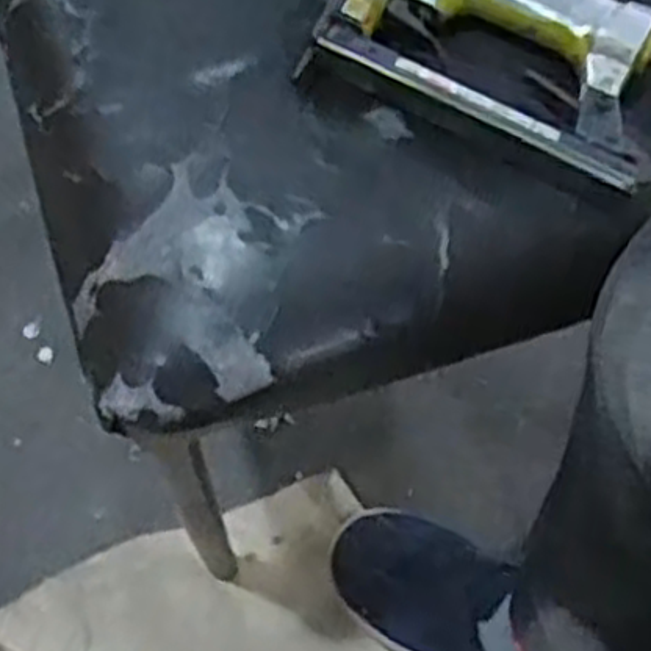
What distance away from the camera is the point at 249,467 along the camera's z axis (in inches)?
37.07

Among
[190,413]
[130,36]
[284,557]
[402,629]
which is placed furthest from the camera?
[284,557]

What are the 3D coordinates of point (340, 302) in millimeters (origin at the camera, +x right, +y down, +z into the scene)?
(7, -11, 522)

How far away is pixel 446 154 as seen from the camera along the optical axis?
535mm

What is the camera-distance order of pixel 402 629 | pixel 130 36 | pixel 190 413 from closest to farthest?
pixel 190 413 < pixel 130 36 < pixel 402 629

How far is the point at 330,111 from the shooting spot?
1.783 feet

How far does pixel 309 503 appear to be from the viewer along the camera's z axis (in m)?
0.934

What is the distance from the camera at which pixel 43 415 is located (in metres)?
0.980

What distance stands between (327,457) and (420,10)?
489 millimetres

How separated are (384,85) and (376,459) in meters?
0.470

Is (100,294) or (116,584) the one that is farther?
(116,584)

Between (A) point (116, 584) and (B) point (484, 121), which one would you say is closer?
(B) point (484, 121)

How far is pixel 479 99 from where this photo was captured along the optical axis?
52.3 centimetres

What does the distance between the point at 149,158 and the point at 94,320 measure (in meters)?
0.087

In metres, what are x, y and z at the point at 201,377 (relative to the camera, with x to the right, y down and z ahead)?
(-0.059, 0.024, 0.513)

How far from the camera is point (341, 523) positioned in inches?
36.49

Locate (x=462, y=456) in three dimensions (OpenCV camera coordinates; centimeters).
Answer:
(11.9, 11.3, 94.9)

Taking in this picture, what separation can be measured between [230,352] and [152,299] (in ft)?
0.153

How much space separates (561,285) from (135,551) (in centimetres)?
51.3

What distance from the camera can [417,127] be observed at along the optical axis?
53.8 cm

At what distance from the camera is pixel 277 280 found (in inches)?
20.46

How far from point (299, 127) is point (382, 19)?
7.3 cm

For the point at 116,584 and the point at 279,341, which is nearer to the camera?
the point at 279,341
